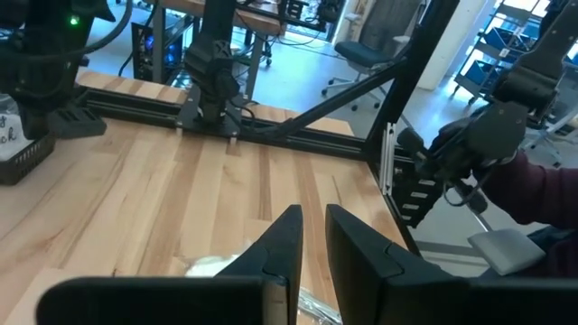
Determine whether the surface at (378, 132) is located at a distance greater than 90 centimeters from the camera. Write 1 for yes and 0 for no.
0

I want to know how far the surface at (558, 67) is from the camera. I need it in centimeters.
36.9 centimeters

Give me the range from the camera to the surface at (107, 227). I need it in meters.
0.378 meters

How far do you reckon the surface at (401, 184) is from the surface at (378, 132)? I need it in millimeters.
166 millimeters

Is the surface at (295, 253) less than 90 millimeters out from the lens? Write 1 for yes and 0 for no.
1

